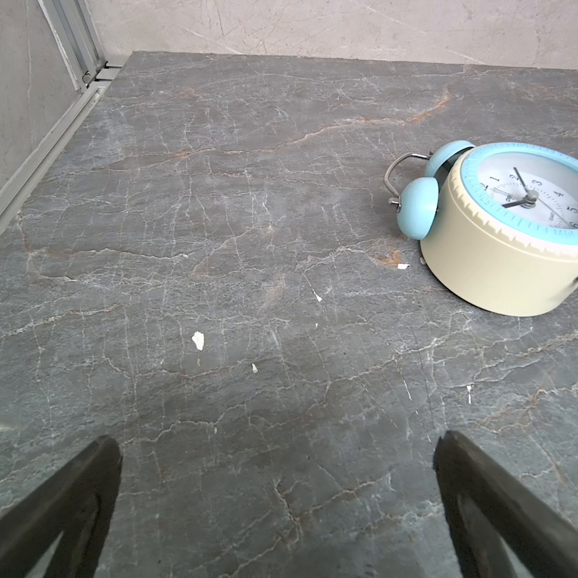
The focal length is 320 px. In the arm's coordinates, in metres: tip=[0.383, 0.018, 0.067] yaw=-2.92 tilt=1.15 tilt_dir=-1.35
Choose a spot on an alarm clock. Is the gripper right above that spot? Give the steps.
Alarm clock: at (518, 221)
Spot straight below the gripper: (276, 490)
Offset right in the picture ≈ 0.112 m
Offset up in the picture ≈ 0.089 m
Picture right, in the arm's axes = (cos(yaw), sin(yaw)) = (cos(-2.92), sin(-2.92)) = (-0.976, -0.220)
Picture up, in the arm's axes = (-sin(yaw), cos(yaw)) = (0.220, -0.976)
Move = offset right * picture right + offset up * picture up = 0.112 * (-0.976, -0.220) + 0.089 * (0.220, -0.976) = (-0.090, -0.112) m
Target = tip + move = (0.383, 0.018) + (-0.090, -0.112) = (0.293, -0.094) m
Distance to move = sqrt((-0.090)^2 + (-0.112)^2) = 0.144 m
Lined up (within 0.02 m)? 0.144 >= 0.02, so no
